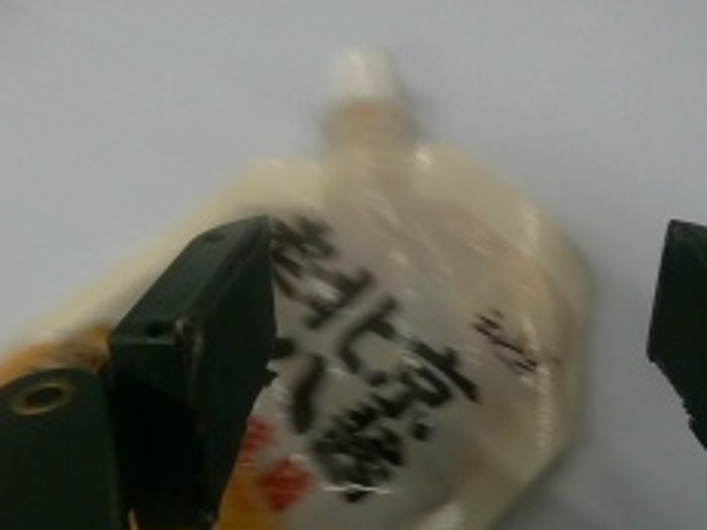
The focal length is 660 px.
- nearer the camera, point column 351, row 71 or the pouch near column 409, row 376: The pouch near column 409, row 376.
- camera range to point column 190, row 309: 0.074 m.
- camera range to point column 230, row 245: 0.091 m.
